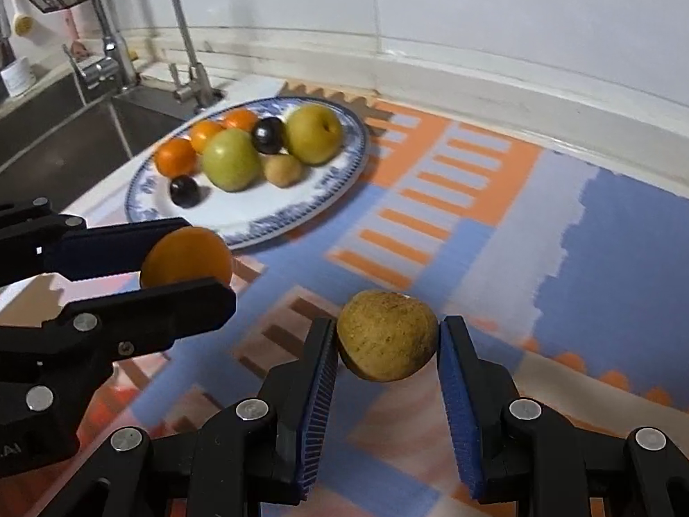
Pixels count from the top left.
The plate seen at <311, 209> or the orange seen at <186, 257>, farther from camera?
plate
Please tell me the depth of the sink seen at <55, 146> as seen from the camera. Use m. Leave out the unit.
0.511
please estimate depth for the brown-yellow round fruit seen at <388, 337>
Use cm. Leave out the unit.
10.7
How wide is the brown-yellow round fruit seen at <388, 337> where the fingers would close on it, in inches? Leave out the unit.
1.1
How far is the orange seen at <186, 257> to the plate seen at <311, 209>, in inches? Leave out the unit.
6.4
